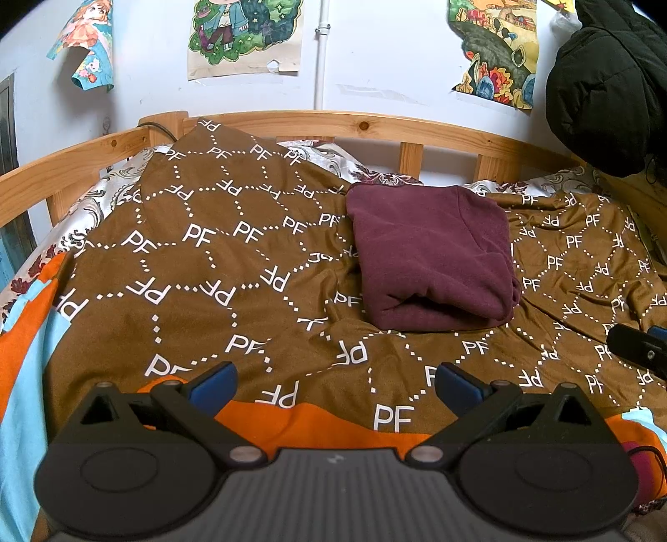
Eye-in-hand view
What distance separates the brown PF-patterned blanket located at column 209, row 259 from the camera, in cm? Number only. 29
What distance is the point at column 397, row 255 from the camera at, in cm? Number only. 31
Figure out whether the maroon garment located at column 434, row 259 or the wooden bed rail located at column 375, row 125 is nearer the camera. maroon garment
